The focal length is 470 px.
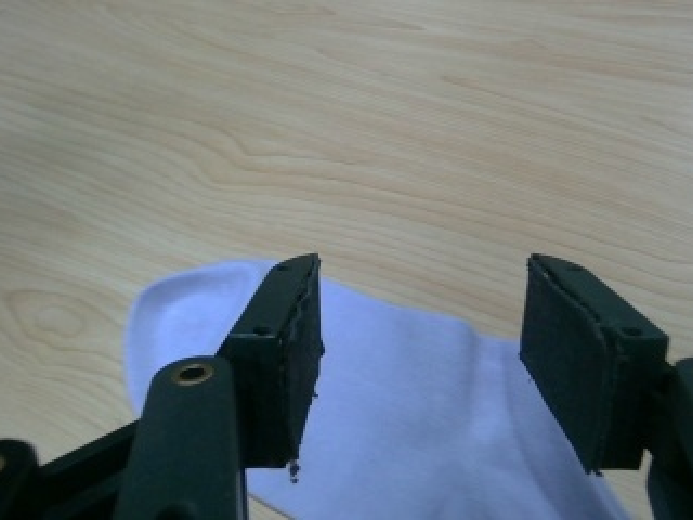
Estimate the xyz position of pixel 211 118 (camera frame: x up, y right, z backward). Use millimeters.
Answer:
(83, -78, -282)

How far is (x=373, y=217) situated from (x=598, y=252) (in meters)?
0.099

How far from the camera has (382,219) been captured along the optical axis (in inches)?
8.51

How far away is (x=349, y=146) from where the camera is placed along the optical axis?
0.825ft

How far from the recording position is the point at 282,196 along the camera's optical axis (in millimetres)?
234

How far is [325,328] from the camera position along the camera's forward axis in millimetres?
183

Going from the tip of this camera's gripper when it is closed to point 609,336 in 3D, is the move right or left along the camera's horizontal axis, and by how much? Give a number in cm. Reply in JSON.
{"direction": "right", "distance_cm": 2.3}

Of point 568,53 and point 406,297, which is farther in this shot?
point 568,53

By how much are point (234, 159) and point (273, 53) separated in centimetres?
10.9

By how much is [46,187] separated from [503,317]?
239 millimetres

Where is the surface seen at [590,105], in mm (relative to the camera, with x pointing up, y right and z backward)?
(87, 136, -252)

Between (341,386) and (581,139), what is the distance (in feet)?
0.581

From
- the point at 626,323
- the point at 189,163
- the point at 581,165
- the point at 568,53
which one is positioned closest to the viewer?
the point at 626,323

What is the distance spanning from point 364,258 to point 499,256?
0.057 m

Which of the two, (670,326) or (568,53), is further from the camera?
(568,53)

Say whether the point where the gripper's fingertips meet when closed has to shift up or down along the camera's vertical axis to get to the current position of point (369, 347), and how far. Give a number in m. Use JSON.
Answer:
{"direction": "down", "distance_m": 0.026}

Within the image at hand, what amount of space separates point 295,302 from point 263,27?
0.319 m

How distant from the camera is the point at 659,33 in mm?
289

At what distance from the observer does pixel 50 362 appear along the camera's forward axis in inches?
7.50

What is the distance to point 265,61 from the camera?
1.033ft

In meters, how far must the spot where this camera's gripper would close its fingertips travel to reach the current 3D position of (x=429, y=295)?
0.079

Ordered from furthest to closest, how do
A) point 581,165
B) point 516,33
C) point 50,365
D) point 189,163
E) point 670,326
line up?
point 516,33
point 189,163
point 581,165
point 50,365
point 670,326

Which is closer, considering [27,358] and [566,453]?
[566,453]

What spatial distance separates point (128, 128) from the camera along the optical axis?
0.928 feet

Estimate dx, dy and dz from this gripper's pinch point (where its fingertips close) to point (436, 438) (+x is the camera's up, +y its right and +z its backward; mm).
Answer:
(-51, 12, -38)

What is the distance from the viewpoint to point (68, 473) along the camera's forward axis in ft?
0.201

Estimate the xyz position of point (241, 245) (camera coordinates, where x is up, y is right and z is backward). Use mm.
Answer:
(6, -47, -217)
